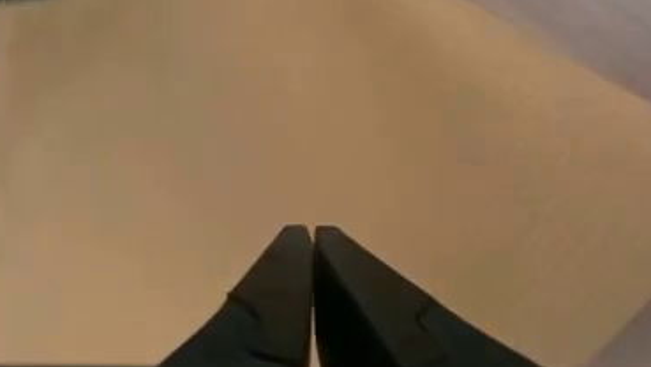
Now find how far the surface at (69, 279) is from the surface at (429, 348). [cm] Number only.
20.2
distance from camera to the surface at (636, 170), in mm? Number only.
138
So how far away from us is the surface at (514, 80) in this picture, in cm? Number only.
14.7
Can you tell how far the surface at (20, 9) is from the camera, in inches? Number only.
9.0
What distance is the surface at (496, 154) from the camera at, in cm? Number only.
15.1
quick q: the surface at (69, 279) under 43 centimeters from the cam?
yes
